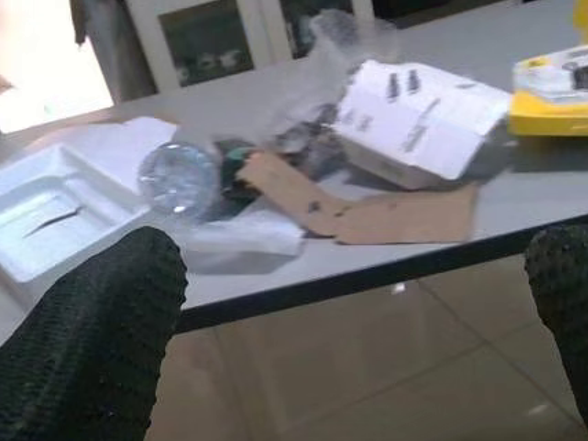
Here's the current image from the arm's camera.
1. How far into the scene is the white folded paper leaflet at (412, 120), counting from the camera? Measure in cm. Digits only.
40.0
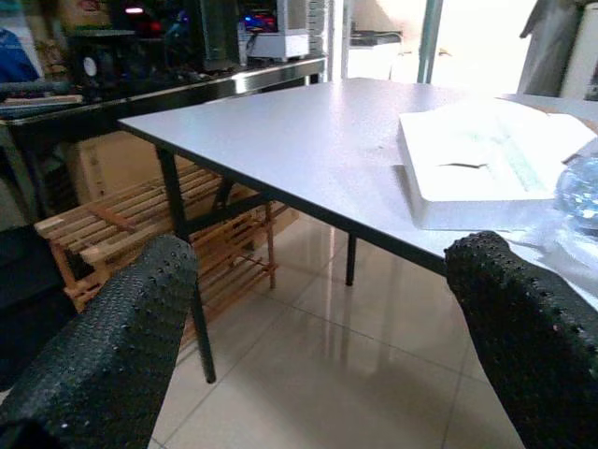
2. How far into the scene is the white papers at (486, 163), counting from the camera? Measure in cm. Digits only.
41.3
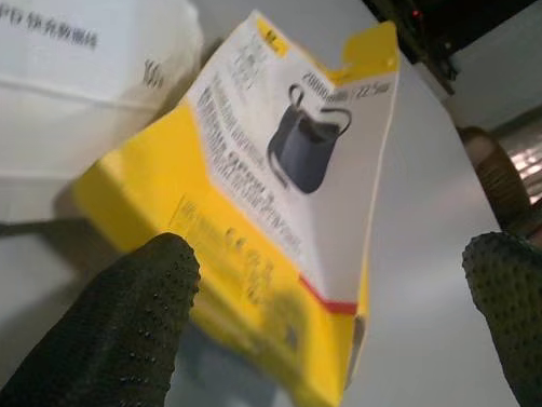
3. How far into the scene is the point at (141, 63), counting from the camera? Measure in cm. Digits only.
11.8
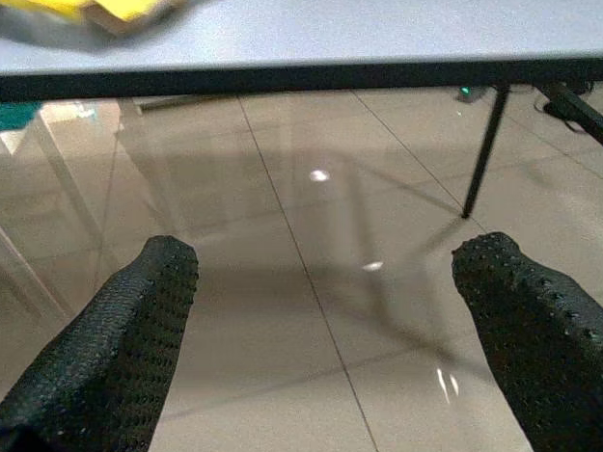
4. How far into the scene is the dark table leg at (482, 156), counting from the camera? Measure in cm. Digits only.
97.6
